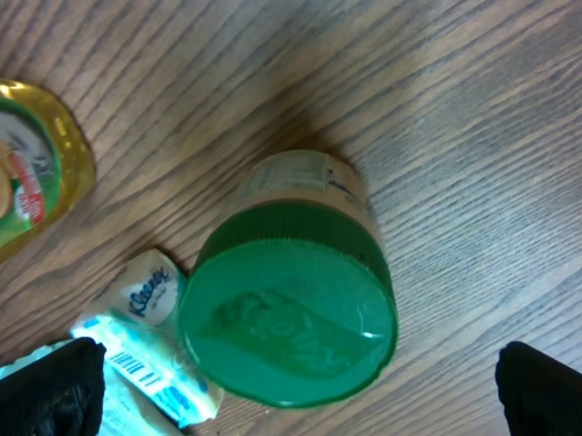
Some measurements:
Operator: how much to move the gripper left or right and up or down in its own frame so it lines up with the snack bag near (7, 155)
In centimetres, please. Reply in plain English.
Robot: In the gripper frame, pointing the fingers straight at the snack bag near (7, 155) calls for a shift of 10.7 centimetres to the left and 3.3 centimetres up.
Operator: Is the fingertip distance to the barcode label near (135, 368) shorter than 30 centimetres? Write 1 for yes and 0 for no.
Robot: 1
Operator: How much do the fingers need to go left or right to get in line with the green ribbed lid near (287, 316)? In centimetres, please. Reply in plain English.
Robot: The lateral move that lines the hand up with the green ribbed lid near (287, 316) is 0.7 centimetres to the left.
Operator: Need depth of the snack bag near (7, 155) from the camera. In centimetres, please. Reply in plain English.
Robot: From where the picture was taken, the snack bag near (7, 155) is about 13.7 centimetres away.
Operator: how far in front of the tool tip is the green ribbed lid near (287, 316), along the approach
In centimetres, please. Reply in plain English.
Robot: For the fingertips to be even with the green ribbed lid near (287, 316), the arm must advance 2.0 centimetres.
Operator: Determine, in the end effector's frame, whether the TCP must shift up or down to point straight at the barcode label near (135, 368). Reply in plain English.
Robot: In the end effector's frame, pointing straight at the barcode label near (135, 368) requires the gripper to move down.
